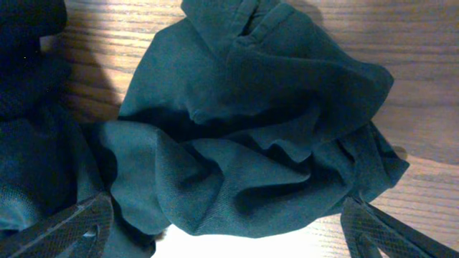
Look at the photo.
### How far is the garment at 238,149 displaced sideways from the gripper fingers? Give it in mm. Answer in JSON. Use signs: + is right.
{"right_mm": 6}

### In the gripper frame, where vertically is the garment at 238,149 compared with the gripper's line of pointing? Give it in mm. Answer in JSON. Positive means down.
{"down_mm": -3}

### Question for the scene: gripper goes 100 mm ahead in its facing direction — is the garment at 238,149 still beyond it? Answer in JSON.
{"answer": false}

